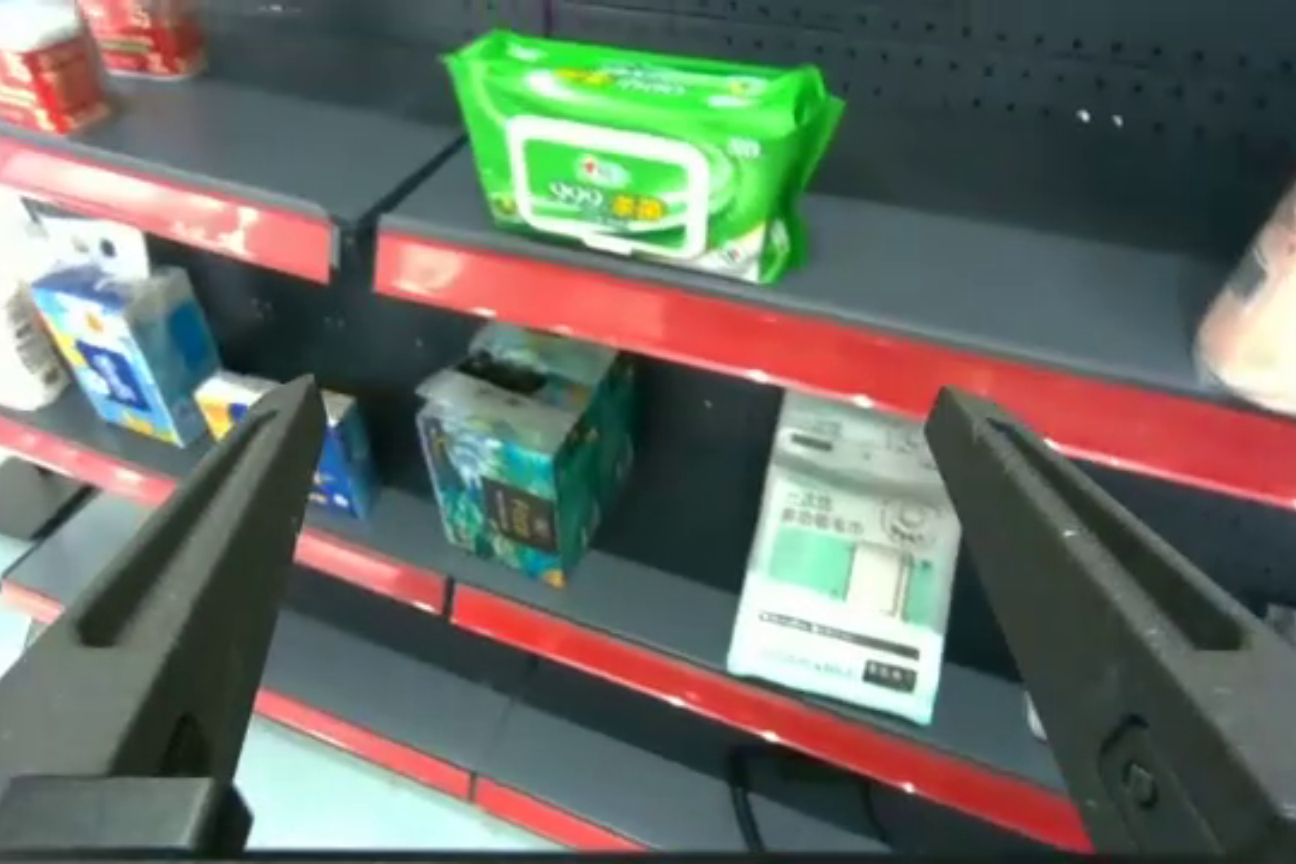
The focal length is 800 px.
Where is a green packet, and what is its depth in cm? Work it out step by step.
Position in the image: (646, 152)
Opposite edges: (472, 139), (808, 177)
Size in the image = √((808 − 472)² + (177 − 139)²) = 338 px
Physical size ≈ 17.7 cm
Depth = focal length × physical size ÷ size in the image = 800 × 17.7 ÷ 338 = 41.9 cm
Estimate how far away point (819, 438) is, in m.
0.704
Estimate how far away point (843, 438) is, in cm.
70.4
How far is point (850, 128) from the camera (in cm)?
57.6
